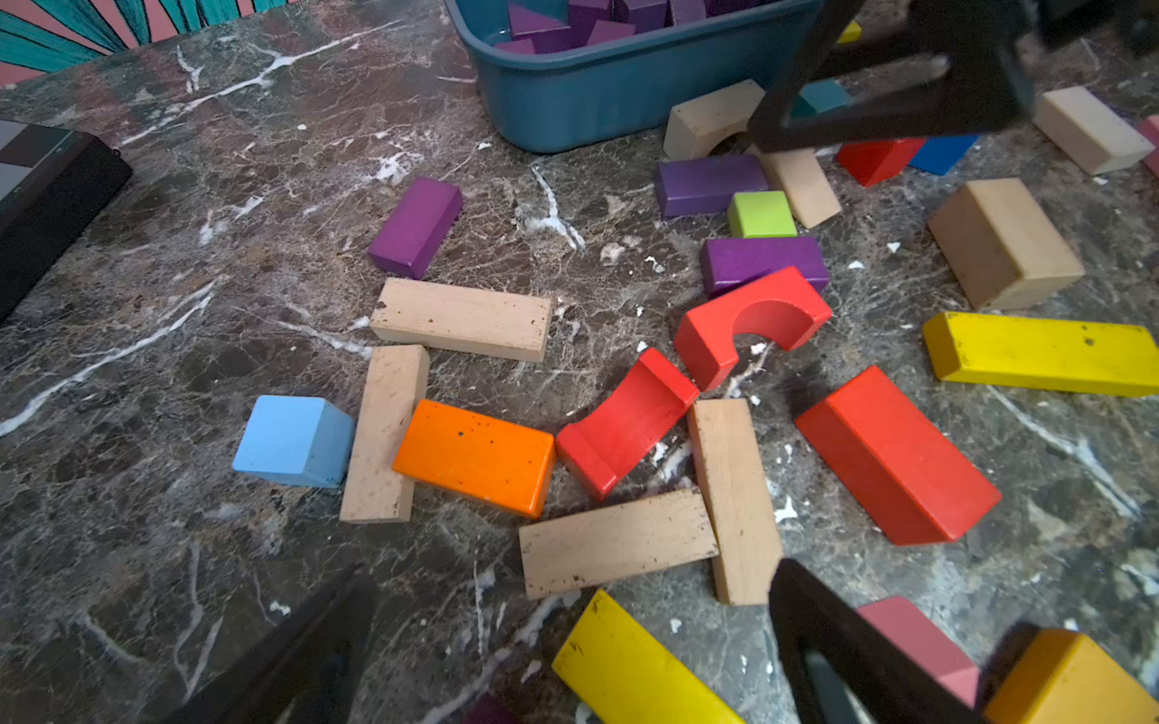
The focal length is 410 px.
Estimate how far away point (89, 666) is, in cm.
15.7
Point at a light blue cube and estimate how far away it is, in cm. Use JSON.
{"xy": [291, 439], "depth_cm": 16.3}
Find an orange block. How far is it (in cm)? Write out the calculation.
Location: (477, 454)
Opposite edges: (407, 432), (550, 479)
Size in pixels = √((550 − 407)² + (479 − 432)²) = 151 px
Physical size ≈ 6.1 cm
Distance from the camera = focal length × physical size ÷ size in pixels = 410 × 6.1 ÷ 151 = 16.6 cm
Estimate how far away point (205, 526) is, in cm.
17.8
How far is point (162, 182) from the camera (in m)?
0.272
